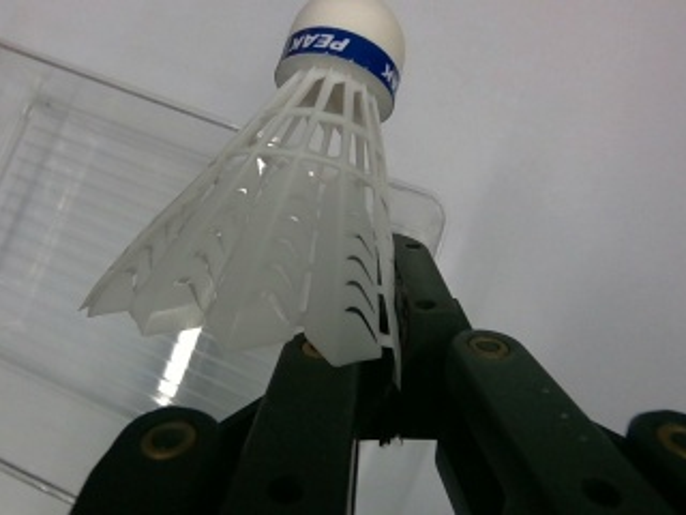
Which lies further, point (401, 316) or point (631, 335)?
point (631, 335)

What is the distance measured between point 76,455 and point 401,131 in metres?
0.251

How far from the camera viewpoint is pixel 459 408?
7.3cm

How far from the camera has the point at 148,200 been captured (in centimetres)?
26.1

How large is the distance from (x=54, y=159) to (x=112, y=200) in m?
0.045

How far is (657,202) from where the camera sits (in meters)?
0.243

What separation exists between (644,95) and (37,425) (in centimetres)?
37.5

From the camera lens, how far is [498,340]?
7.7cm

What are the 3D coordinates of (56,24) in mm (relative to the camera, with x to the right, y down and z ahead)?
(-173, -141, 277)

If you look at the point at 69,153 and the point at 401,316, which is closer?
the point at 401,316

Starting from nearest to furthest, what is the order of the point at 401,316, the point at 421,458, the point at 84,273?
the point at 401,316, the point at 421,458, the point at 84,273

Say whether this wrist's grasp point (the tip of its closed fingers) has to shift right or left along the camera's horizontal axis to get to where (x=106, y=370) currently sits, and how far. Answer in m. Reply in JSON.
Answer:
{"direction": "left", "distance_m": 0.138}

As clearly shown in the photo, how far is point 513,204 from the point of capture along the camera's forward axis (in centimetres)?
24.7

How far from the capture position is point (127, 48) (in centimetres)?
27.2

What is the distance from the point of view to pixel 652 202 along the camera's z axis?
9.56 inches

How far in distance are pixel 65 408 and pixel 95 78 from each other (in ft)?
0.623

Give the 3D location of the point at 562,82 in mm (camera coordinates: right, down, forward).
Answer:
(119, -95, 253)

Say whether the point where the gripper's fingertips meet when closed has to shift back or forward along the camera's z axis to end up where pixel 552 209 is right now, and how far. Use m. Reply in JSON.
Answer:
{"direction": "forward", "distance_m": 0.132}

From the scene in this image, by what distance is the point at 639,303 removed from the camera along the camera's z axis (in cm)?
23.8

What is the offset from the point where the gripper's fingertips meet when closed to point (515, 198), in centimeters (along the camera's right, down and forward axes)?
(8.4, -3.9, 13.4)

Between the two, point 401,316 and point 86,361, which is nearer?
point 401,316

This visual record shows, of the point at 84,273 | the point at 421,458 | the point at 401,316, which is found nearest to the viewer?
the point at 401,316

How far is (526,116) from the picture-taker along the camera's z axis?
0.252 m

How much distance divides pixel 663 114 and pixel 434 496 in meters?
0.232

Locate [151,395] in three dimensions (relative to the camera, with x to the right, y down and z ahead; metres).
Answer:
(-0.104, 0.075, 0.250)

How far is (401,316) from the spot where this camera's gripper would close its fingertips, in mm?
26

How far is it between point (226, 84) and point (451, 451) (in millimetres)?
245
